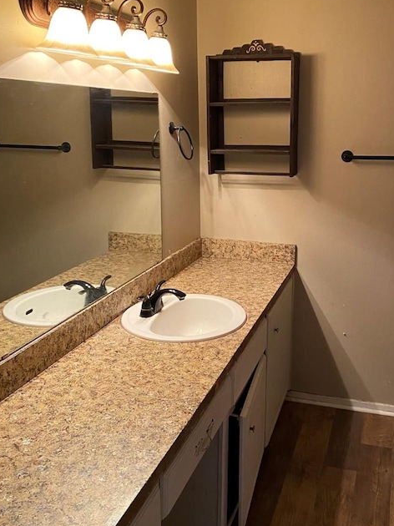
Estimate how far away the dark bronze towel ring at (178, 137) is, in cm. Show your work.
Opposite edges: (171, 121), (192, 159)
Physical size ~ 19.8 cm
Size in the image = sqrt((192 - 171)**2 + (159 - 121)**2) = 43 px
Focal length ~ 500 px
Depth = focal length * physical size / size in the image = 500 * 19.8 / 43 = 230.2 cm
